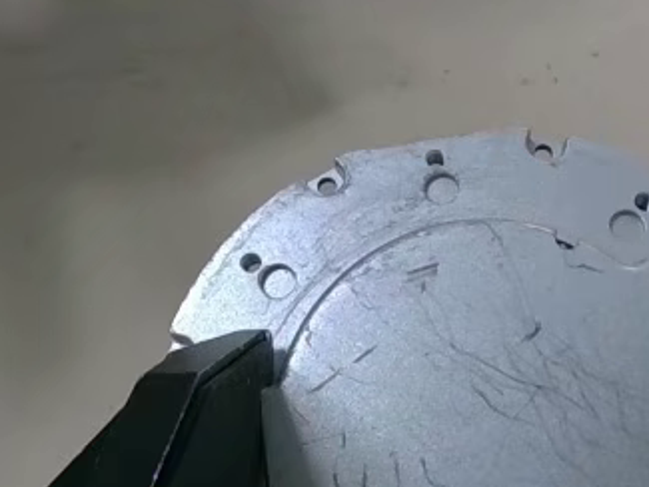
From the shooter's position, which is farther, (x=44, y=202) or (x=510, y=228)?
(x=44, y=202)

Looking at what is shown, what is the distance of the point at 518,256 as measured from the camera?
0.101 m

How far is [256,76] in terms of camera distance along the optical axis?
198 millimetres

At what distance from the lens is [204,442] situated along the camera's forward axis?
0.077 m

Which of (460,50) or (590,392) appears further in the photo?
(460,50)

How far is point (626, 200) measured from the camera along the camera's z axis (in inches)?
4.03

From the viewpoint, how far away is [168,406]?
0.252 feet

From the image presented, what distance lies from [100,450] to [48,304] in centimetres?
10.5

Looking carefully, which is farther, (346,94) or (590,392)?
(346,94)

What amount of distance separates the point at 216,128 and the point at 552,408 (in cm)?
12.0

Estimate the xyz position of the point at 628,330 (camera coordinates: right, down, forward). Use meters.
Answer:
(0.038, 0.011, 0.096)

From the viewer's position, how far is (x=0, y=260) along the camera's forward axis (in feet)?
0.585

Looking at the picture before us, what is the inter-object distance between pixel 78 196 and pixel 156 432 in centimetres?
12.2

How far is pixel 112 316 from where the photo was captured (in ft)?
0.544

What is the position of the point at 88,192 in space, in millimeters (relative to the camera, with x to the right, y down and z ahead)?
(-53, -12, 185)

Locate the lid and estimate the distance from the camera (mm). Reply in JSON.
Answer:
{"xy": [508, 444], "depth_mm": 92}

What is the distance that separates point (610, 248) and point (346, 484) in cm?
4.5

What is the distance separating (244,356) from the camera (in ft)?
0.301
